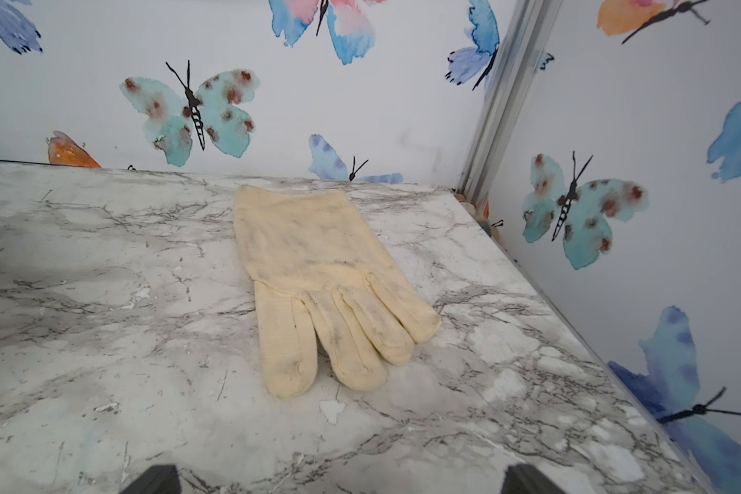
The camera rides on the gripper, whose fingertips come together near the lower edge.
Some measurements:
**Question:** How far is the cream glove from my fingertips? Use inches. Just the number.
**Answer:** 7.9

